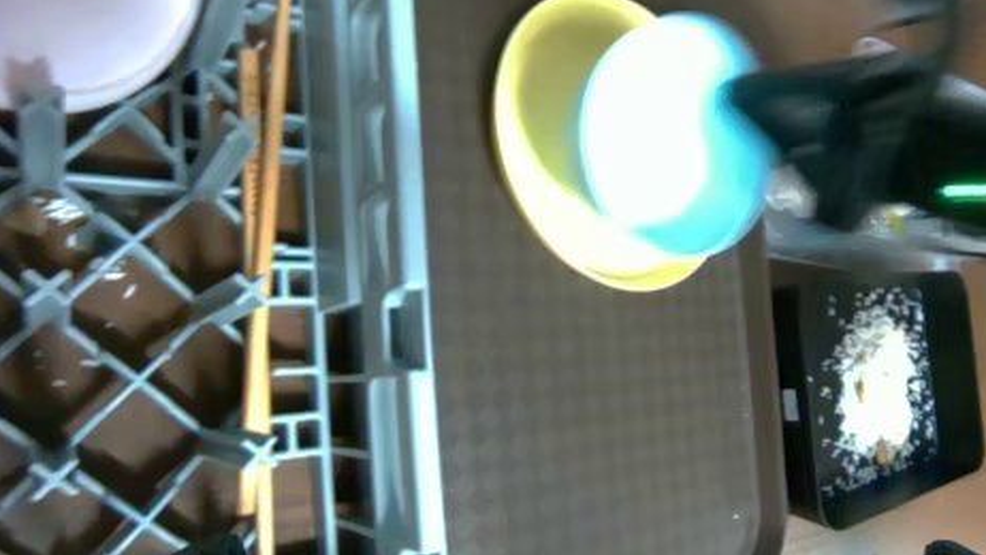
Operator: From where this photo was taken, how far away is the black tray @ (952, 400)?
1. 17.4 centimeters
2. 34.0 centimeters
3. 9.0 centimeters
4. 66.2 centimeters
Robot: 4
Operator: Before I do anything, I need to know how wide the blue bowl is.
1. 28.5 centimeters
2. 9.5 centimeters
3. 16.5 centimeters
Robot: 2
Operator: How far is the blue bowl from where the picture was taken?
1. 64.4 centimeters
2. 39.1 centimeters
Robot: 2
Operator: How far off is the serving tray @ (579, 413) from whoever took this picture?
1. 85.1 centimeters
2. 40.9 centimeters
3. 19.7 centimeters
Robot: 2
